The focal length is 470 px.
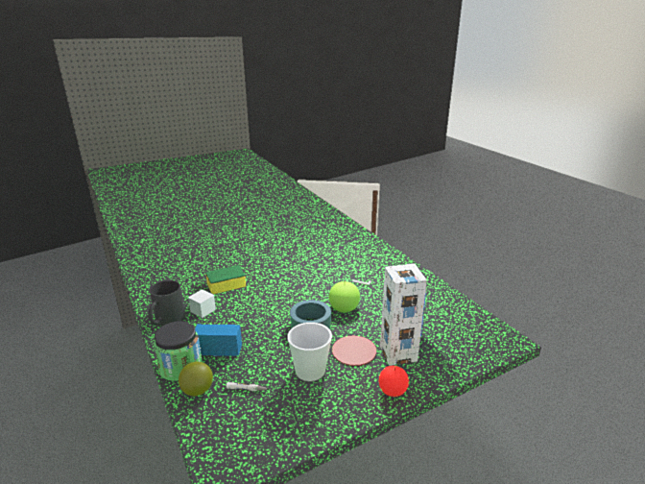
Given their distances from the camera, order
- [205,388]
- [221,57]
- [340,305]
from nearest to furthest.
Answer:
1. [205,388]
2. [340,305]
3. [221,57]

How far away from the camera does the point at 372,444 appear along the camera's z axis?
1962 millimetres

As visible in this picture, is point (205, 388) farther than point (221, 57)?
No

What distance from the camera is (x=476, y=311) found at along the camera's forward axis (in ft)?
3.98

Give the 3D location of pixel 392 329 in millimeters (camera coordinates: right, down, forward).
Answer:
(149, 188, 988)

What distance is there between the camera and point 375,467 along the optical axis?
1864 millimetres

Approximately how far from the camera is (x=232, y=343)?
105.3 cm

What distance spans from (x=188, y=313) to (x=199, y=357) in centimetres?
22.7

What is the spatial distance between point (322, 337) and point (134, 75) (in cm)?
177.8

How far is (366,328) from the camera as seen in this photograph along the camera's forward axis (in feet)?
3.78

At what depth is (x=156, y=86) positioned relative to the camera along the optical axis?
7.475ft

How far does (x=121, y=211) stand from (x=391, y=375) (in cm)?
132.2

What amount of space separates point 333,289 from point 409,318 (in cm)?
26.6

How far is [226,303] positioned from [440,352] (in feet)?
1.86

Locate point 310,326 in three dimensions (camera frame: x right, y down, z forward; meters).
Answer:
(-0.026, 0.184, 1.020)

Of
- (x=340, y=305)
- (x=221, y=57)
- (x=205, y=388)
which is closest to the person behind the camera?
(x=205, y=388)

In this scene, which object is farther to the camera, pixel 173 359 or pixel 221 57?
pixel 221 57

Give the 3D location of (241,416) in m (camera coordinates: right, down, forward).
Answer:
(-0.156, 0.339, 0.912)

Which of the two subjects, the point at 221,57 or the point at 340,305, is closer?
the point at 340,305

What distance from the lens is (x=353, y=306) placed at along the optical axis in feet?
3.90

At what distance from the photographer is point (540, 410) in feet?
6.91

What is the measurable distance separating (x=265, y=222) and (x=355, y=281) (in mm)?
524

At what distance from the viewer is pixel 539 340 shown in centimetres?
255.5
